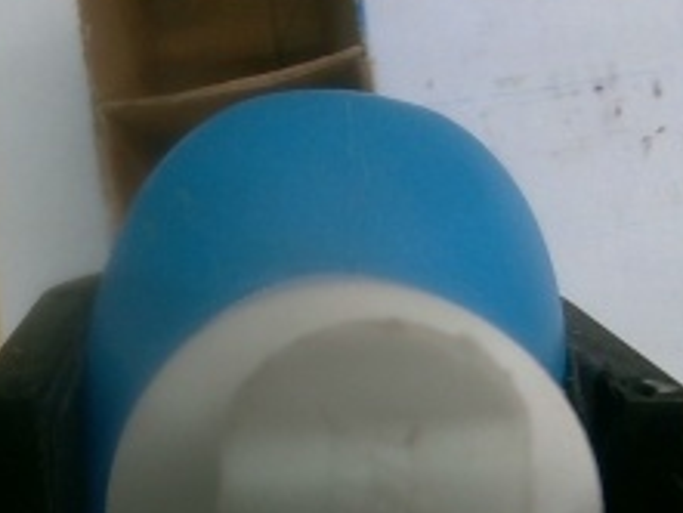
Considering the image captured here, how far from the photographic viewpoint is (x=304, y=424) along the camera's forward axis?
5.8cm

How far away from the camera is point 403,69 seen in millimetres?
403

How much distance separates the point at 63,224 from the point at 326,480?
1.264 feet

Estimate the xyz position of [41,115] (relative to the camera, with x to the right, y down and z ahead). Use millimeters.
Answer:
(-186, -88, 397)

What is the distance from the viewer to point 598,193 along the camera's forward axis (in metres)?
0.41

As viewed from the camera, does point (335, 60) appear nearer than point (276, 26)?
Yes

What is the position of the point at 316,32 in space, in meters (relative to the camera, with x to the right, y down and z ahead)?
(-0.016, -0.130, 0.395)

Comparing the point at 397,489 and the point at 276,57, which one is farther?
the point at 276,57

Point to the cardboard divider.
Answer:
[233,91]

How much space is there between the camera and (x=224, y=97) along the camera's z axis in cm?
24.3

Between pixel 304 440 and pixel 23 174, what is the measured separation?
15.71 inches

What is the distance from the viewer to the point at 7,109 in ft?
1.30

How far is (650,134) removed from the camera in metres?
0.41

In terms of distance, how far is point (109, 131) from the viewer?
0.24m

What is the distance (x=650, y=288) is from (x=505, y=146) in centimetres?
11.7

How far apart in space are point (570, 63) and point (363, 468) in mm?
396

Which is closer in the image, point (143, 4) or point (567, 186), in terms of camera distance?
point (143, 4)

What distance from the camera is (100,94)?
239 millimetres
